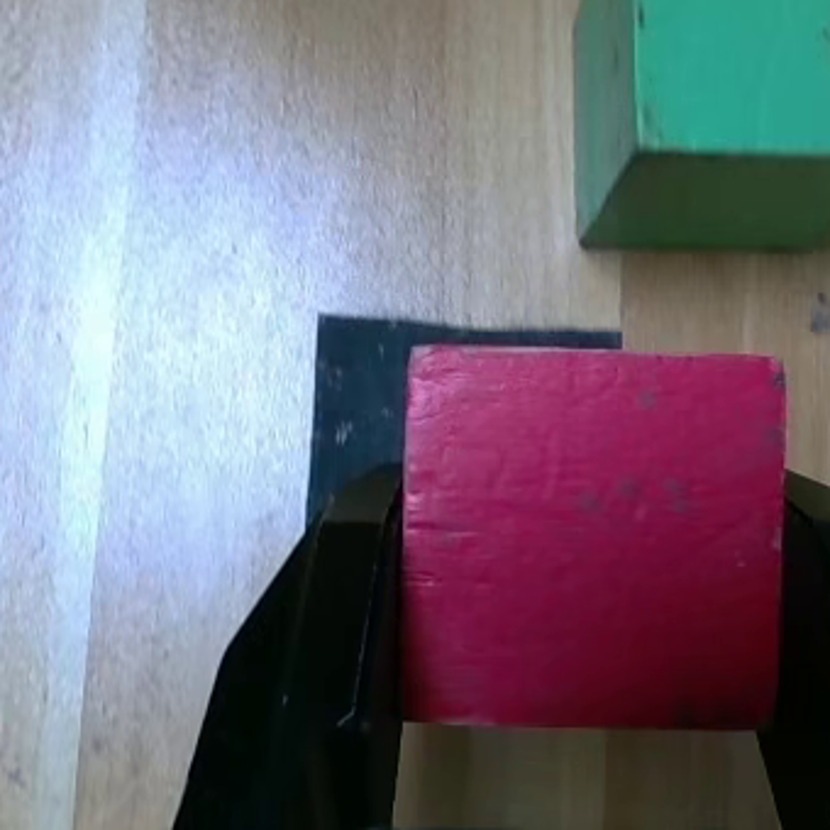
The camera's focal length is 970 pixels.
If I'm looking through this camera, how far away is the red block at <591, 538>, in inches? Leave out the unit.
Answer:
4.1
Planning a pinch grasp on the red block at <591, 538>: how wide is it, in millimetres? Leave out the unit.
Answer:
40
